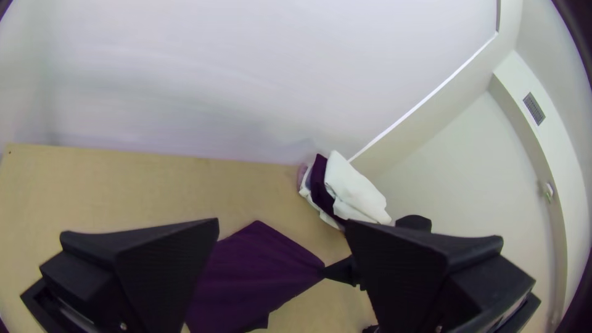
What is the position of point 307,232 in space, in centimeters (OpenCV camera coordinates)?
(8.1, 19.3, 63.7)

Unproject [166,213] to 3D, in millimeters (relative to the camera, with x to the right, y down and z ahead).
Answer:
(-248, 92, 406)

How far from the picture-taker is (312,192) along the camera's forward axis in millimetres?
678

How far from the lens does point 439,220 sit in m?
1.45

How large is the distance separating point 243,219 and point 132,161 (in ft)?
1.02

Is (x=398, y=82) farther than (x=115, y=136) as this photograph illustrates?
Yes

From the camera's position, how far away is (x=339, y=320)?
50.0 centimetres

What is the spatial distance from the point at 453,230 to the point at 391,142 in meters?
1.09

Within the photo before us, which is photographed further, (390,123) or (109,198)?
(390,123)

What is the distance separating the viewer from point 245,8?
1.051 feet

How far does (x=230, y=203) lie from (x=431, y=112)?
1.25 meters

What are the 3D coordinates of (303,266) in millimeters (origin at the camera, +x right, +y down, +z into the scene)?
(60, 262, 537)

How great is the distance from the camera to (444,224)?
1418 millimetres

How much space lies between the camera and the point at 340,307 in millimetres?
532

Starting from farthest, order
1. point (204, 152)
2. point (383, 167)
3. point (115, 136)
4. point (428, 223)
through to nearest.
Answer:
1. point (383, 167)
2. point (204, 152)
3. point (115, 136)
4. point (428, 223)

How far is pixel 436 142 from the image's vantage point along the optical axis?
1.51m

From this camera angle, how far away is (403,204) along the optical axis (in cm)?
170.6

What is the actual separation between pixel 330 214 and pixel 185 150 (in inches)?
20.39

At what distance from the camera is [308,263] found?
55.2 centimetres

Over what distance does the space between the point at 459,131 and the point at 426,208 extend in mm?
753

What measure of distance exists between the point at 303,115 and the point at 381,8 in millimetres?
431

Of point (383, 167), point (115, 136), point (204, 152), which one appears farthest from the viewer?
point (383, 167)
